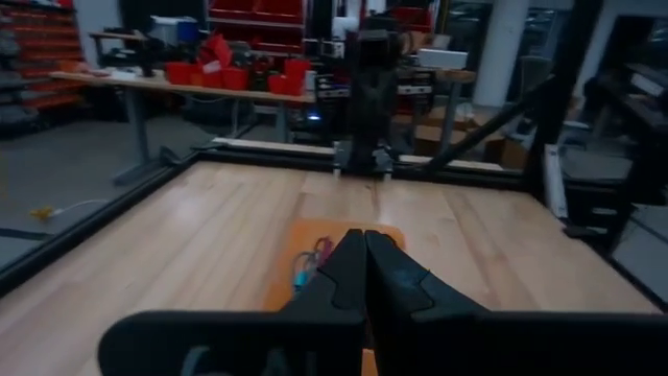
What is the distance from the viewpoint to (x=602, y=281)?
0.455 m

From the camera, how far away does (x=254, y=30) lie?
3825 millimetres

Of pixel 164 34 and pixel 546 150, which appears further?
pixel 164 34

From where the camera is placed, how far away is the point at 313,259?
1.263 ft

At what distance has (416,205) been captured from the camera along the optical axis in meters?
0.631

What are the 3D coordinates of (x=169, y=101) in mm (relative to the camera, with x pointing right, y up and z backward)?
(-2056, 1099, -4141)

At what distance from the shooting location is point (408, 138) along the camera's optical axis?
11.358 feet

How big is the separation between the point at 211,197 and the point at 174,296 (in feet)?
0.826

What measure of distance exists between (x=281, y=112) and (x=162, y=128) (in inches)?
83.87

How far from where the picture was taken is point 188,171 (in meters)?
0.684

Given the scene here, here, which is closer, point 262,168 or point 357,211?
point 357,211

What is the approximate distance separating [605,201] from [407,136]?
282.1 cm

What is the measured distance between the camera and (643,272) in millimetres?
1999

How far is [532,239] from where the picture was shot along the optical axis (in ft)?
1.789

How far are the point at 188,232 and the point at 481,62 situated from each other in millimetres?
5257

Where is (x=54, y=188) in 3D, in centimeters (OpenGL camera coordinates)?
(-201.9, 1.7, -239.5)

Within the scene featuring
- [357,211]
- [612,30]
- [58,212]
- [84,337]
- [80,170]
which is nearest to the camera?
[84,337]

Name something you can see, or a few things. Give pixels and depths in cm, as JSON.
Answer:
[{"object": "tray", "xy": [297, 235], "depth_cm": 41.1}]
